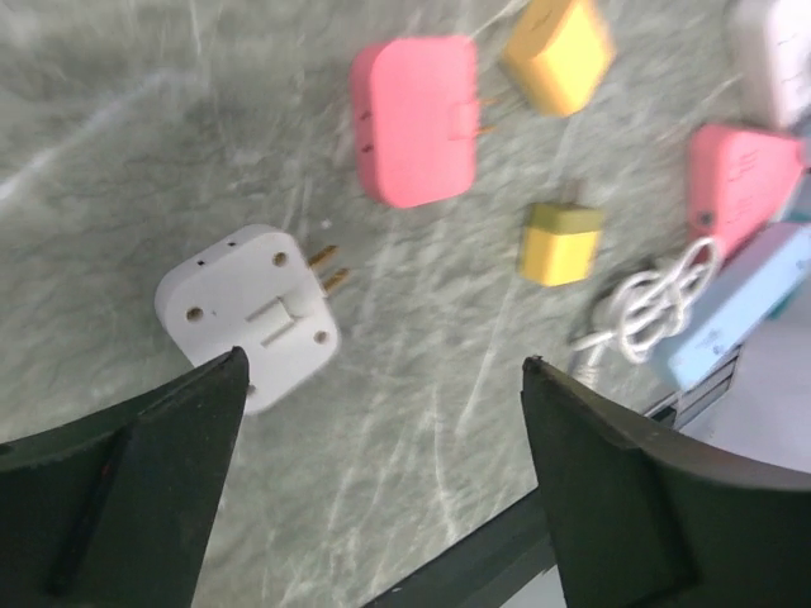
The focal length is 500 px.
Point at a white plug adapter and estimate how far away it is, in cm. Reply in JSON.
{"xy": [250, 309], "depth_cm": 18.3}
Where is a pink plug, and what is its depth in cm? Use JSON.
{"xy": [415, 118], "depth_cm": 19.7}
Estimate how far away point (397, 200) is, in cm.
20.8
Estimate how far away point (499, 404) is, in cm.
34.2
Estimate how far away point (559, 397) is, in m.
0.114
